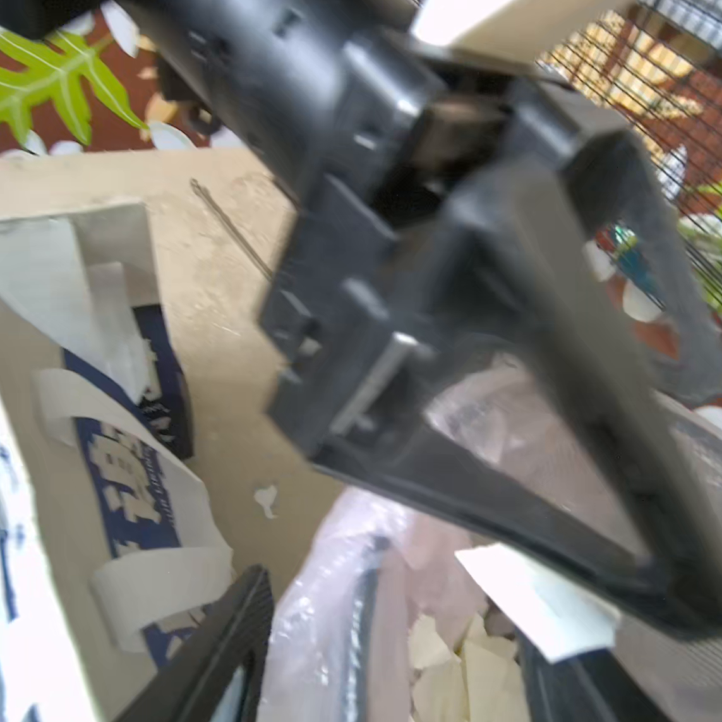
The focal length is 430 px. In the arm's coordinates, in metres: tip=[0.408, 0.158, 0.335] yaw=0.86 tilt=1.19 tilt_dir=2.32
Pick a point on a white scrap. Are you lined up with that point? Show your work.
White scrap: pixel (527, 599)
Where the gripper would land, going straight down: (350, 632)
Gap right in the image ≈ 0.024 m
Gap up in the image ≈ -0.003 m
Image right, in the arm's axes = (cos(yaw), sin(yaw)) = (cos(0.86), sin(0.86)) = (0.652, 0.758)
Image up, in the arm's axes = (-sin(yaw), cos(yaw)) = (-0.758, 0.652)
Move = gap right × image right + gap up × image up = 0.024 × (0.652, 0.758) + (-0.003) × (-0.758, 0.652) = (0.018, 0.016) m
Goal = tip + move = (0.408, 0.158) + (0.018, 0.016) = (0.426, 0.174) m
Length of the move = √(0.018² + 0.016²) = 0.024 m
Lined up (within 0.02 m)? 0.024 ≥ 0.02, so no
